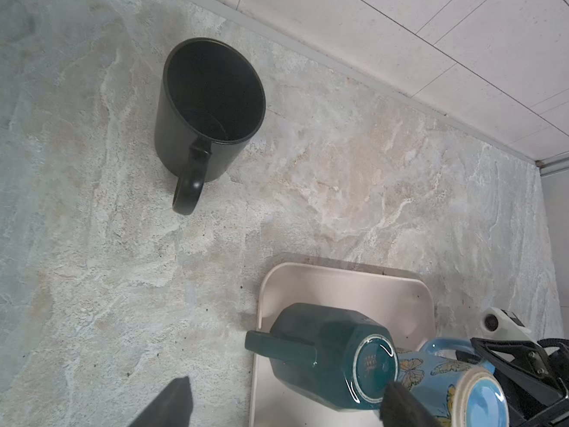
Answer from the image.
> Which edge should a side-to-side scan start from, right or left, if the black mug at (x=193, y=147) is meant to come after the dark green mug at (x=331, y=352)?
right
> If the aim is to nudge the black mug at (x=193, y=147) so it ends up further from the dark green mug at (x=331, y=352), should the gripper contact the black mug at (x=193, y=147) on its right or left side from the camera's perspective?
right
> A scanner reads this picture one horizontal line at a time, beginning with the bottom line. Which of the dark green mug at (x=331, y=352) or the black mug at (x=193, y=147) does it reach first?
the dark green mug
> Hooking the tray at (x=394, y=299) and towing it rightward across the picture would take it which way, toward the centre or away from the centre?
away from the centre
